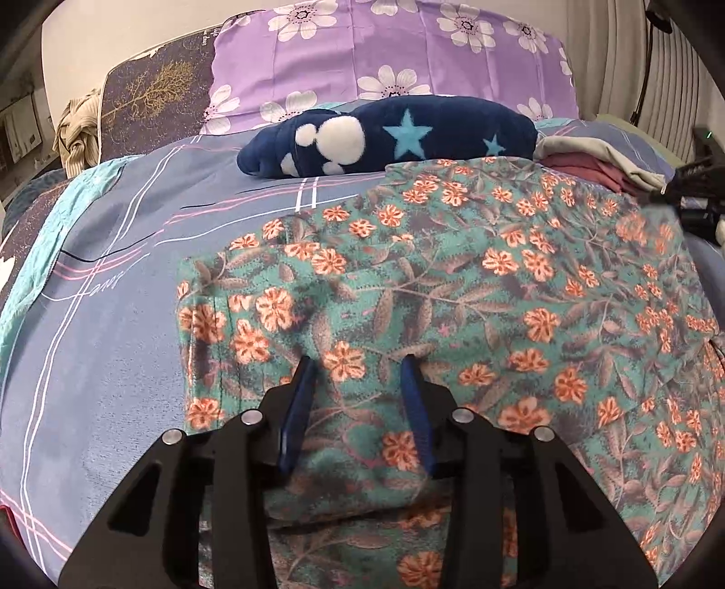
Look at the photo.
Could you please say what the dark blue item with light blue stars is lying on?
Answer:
It is lying on the bed, on top of the blue striped cover.
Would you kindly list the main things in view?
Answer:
A green cloth with orange flowers, a navy plush with stars, purple fabric with white flowers, a blue bed cover and a black gripper are in view.
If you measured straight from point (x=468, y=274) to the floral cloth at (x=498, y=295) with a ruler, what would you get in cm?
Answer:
2.0 centimeters
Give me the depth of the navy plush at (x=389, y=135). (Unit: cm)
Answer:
27.0 centimeters
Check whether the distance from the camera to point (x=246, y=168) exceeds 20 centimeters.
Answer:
yep
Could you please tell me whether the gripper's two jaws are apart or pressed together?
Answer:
Apart
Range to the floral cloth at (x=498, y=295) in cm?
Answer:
12.8 centimeters
